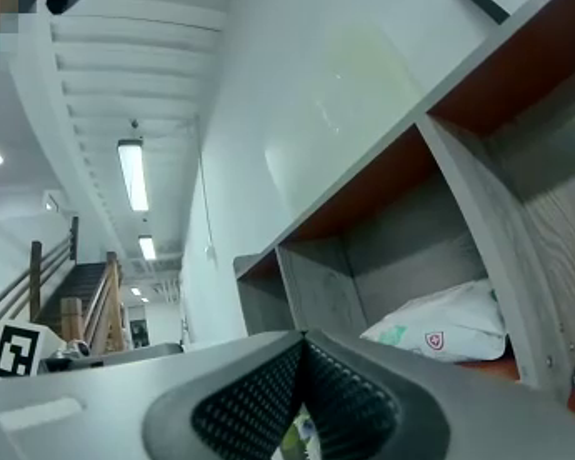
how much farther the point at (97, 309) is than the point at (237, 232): 176.2 cm.
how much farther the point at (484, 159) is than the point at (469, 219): 4.3 cm.
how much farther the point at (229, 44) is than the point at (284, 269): 73.9 cm.
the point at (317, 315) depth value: 40.2 cm.
